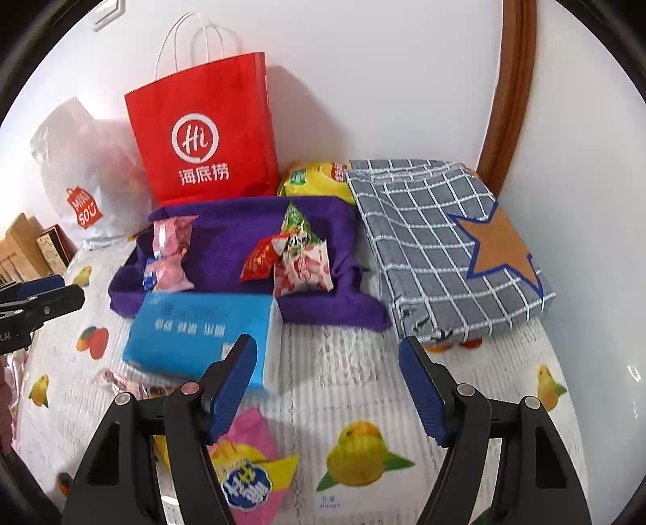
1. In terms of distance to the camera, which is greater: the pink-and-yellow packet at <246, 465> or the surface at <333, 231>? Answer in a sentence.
That would be the surface at <333, 231>.
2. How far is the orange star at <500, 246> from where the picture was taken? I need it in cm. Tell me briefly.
Around 31 cm.
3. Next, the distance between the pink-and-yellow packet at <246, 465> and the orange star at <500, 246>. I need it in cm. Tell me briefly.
approx 40 cm
